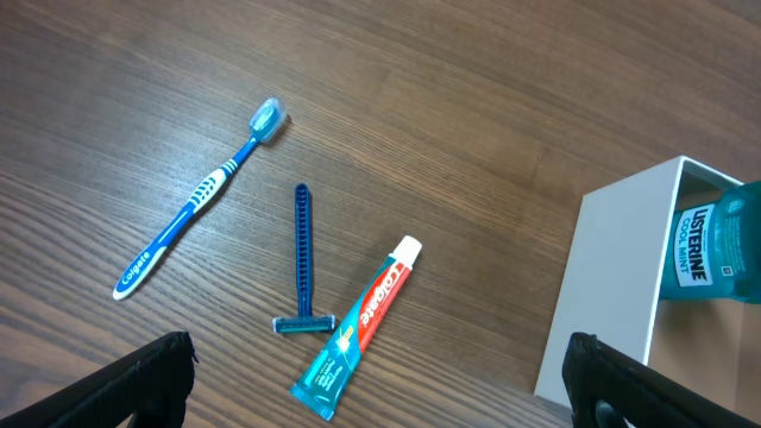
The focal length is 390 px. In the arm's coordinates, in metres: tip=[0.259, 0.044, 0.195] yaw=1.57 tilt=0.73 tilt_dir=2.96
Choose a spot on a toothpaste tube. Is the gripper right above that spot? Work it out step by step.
Toothpaste tube: pixel (318, 388)
Spot straight below the gripper: (335, 329)
Error right in the picture ≈ -0.011 m
Error up in the picture ≈ -0.040 m
Picture right, in the arm's axes = (cos(yaw), sin(yaw)) = (cos(1.57), sin(1.57)) = (0.001, 1.000)
Picture up, in the arm's axes = (-sin(yaw), cos(yaw)) = (-1.000, 0.001)
Move = error right * picture right + error up * picture up = -0.011 * (0.001, 1.000) + (-0.040) * (-1.000, 0.001) = (0.040, -0.011) m
Goal = tip + move = (0.259, 0.044) + (0.040, -0.011) = (0.299, 0.033) m
Distance to move = sqrt(0.040^2 + (-0.011)^2) = 0.041 m
Lined up (within 0.02 m)? 0.041 >= 0.02, so no
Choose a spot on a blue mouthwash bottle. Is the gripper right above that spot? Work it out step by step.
Blue mouthwash bottle: pixel (711, 265)
Spot straight below the gripper: (335, 329)
Error right in the picture ≈ 0.238 m
Error up in the picture ≈ 0.042 m
Picture right, in the arm's axes = (cos(yaw), sin(yaw)) = (cos(1.57), sin(1.57)) = (0.001, 1.000)
Picture up, in the arm's axes = (-sin(yaw), cos(yaw)) = (-1.000, 0.001)
Move = error right * picture right + error up * picture up = 0.238 * (0.001, 1.000) + 0.042 * (-1.000, 0.001) = (-0.042, 0.238) m
Goal = tip + move = (0.259, 0.044) + (-0.042, 0.238) = (0.217, 0.282) m
Distance to move = sqrt((-0.042)^2 + 0.238^2) = 0.242 m
Lined up (within 0.02 m)? 0.242 >= 0.02, so no
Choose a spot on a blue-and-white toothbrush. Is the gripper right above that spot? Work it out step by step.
Blue-and-white toothbrush: pixel (270, 114)
Spot straight below the gripper: (335, 329)
Error right in the picture ≈ -0.058 m
Error up in the picture ≈ 0.163 m
Picture right, in the arm's axes = (cos(yaw), sin(yaw)) = (cos(1.57), sin(1.57)) = (0.001, 1.000)
Picture up, in the arm's axes = (-sin(yaw), cos(yaw)) = (-1.000, 0.001)
Move = error right * picture right + error up * picture up = -0.058 * (0.001, 1.000) + 0.163 * (-1.000, 0.001) = (-0.163, -0.058) m
Goal = tip + move = (0.259, 0.044) + (-0.163, -0.058) = (0.096, -0.014) m
Distance to move = sqrt((-0.163)^2 + (-0.058)^2) = 0.173 m
Lined up (within 0.02 m)? 0.173 >= 0.02, so no
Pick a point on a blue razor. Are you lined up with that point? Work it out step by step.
Blue razor: pixel (307, 322)
Spot straight below the gripper: (335, 329)
Error right in the picture ≈ -0.021 m
Error up in the picture ≈ 0.005 m
Picture right, in the arm's axes = (cos(yaw), sin(yaw)) = (cos(1.57), sin(1.57)) = (0.001, 1.000)
Picture up, in the arm's axes = (-sin(yaw), cos(yaw)) = (-1.000, 0.001)
Move = error right * picture right + error up * picture up = -0.021 * (0.001, 1.000) + 0.005 * (-1.000, 0.001) = (-0.005, -0.021) m
Goal = tip + move = (0.259, 0.044) + (-0.005, -0.021) = (0.254, 0.023) m
Distance to move = sqrt((-0.005)^2 + (-0.021)^2) = 0.022 m
Lined up (within 0.02 m)? 0.022 >= 0.02, so no
